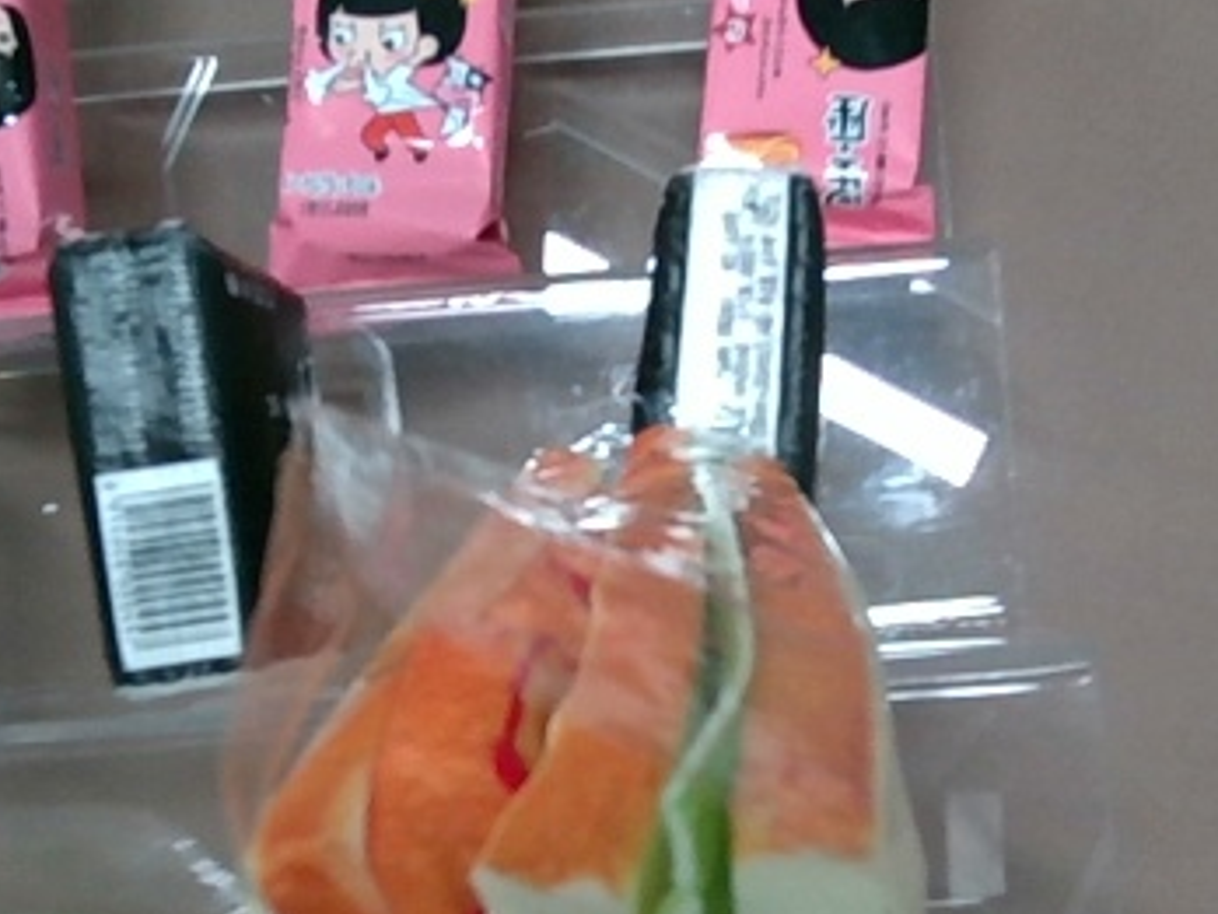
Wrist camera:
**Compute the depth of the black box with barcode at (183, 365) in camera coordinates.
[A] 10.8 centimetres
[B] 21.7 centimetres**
[B]

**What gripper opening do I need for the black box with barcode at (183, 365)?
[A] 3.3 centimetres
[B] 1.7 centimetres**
[A]

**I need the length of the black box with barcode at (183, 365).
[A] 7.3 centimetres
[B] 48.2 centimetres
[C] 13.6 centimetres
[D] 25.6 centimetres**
[A]

